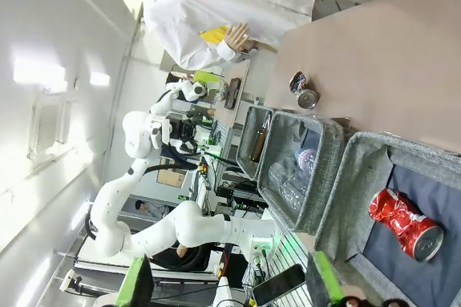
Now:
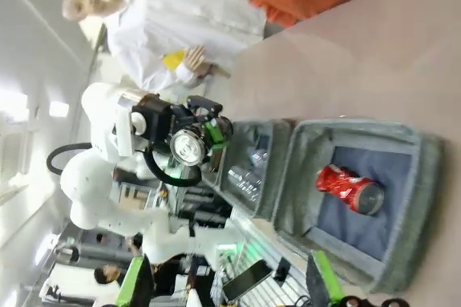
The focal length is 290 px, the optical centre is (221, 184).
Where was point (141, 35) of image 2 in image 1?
[179, 11]
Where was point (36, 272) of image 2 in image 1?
[71, 237]
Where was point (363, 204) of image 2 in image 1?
[420, 249]
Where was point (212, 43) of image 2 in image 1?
[256, 21]
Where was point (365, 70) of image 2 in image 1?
[437, 77]
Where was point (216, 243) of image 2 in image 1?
[252, 234]
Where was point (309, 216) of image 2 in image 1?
[355, 238]
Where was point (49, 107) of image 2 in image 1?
[89, 77]
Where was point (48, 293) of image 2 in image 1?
[70, 286]
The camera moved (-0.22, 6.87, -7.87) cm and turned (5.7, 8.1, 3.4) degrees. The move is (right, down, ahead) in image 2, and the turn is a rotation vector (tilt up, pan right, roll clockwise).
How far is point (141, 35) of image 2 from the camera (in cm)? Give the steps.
In image 1: (179, 11)
Lens distortion: too large to triangulate
Depth: about 116.4 cm
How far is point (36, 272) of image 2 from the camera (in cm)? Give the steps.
In image 1: (71, 237)
Lens distortion: too large to triangulate
Depth: about 373.3 cm
